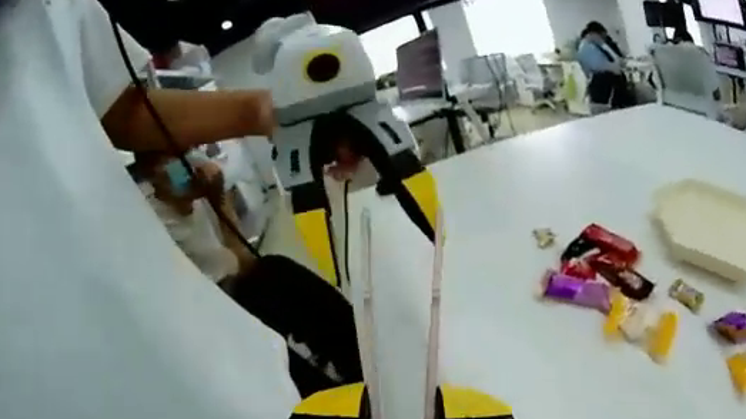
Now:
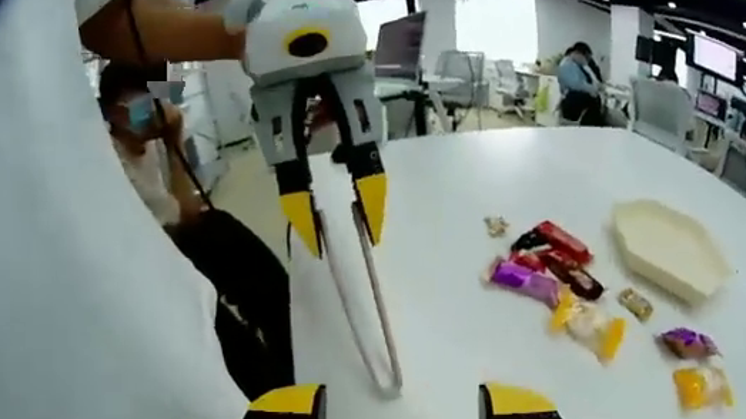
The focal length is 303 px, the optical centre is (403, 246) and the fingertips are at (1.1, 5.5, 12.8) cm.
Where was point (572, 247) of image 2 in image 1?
[620, 247]
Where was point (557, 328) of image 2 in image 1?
[611, 334]
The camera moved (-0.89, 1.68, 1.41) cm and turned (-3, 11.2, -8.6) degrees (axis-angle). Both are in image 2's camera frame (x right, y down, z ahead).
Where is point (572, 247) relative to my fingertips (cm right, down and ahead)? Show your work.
Same point in image 1: (620, 247)
Lens distortion: too large to triangulate
Depth ≈ 31.2 cm
Right of the camera ≈ 19.7 cm
Down from the camera ≈ 0.1 cm
From the fingertips = (right, down, depth) − fingertips = (19.7, 0.1, 31.2) − (1.1, 5.5, 12.8) = (18.6, -5.4, 18.4) cm
Between the fingers? no
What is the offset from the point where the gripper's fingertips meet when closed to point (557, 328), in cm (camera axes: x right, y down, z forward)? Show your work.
Same point in image 1: (611, 334)
Lens distortion: too large to triangulate
Depth ≈ 23.2 cm
Right of the camera ≈ 13.4 cm
Down from the camera ≈ 7.2 cm
From the fingertips = (right, down, depth) − fingertips = (13.4, 7.2, 23.2) − (1.1, 5.5, 12.8) = (12.3, 1.7, 10.4) cm
Between the fingers? no
